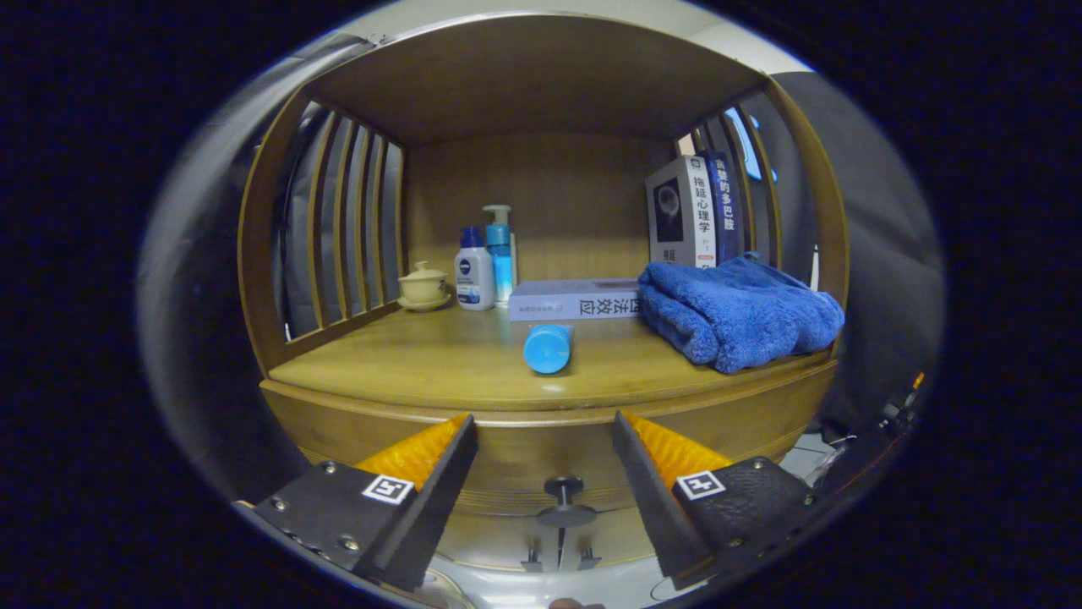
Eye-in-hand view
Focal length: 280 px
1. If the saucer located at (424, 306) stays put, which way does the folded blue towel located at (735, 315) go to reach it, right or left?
left
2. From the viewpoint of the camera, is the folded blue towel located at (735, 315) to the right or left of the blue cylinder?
right
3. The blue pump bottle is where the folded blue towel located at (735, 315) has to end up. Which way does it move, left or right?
left
